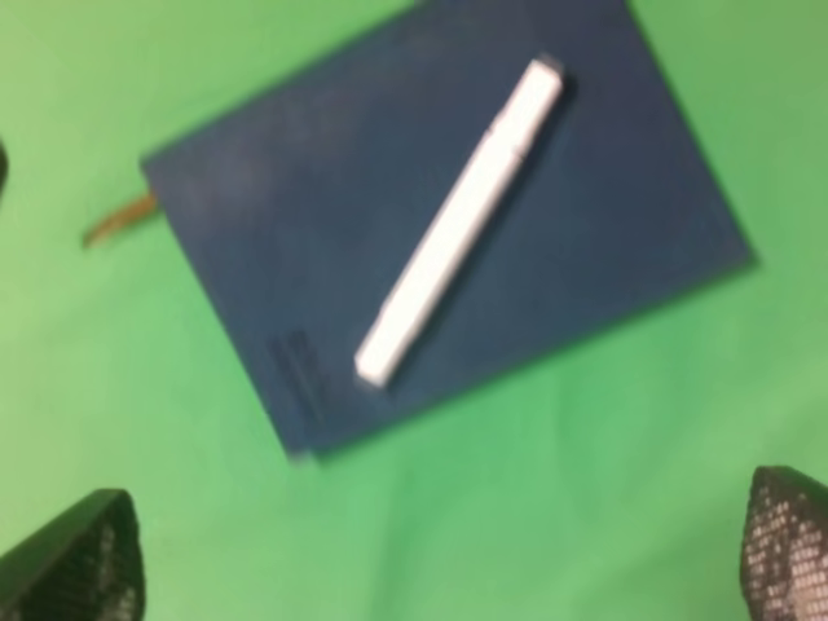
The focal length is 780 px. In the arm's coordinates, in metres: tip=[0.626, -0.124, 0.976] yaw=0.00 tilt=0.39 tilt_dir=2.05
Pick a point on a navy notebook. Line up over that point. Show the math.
Navy notebook: at (298, 220)
Where the gripper would land: (516, 364)
Offset right in the image ≈ -0.096 m
Offset up in the image ≈ 0.062 m
Image right, in the arm's axes = (cos(yaw), sin(yaw)) = (cos(0.00), sin(0.00)) = (1.000, 0.000)
Image up, in the arm's axes = (-sin(yaw), cos(yaw)) = (0.000, 1.000)
Move = offset right * image right + offset up * image up = -0.096 * (1.000, 0.000) + 0.062 * (0.000, 1.000) = (-0.096, 0.062) m
Goal = tip + move = (0.626, -0.124) + (-0.096, 0.062) = (0.530, -0.062) m
Distance to move = sqrt((-0.096)^2 + 0.062^2) = 0.114 m
Lined up already (within 0.02 m)? 0.114 >= 0.02, so no
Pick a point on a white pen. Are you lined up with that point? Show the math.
White pen: at (459, 228)
Where the gripper would land: (516, 364)
Offset right in the image ≈ -0.022 m
Offset up in the image ≈ 0.057 m
Image right, in the arm's axes = (cos(yaw), sin(yaw)) = (cos(0.00), sin(0.00)) = (1.000, 0.000)
Image up, in the arm's axes = (-sin(yaw), cos(yaw)) = (0.000, 1.000)
Move = offset right * image right + offset up * image up = -0.022 * (1.000, 0.000) + 0.057 * (0.000, 1.000) = (-0.022, 0.057) m
Goal = tip + move = (0.626, -0.124) + (-0.022, 0.057) = (0.604, -0.067) m
Distance to move = sqrt((-0.022)^2 + 0.057^2) = 0.061 m
Lined up (within 0.02 m)? 0.061 >= 0.02, so no
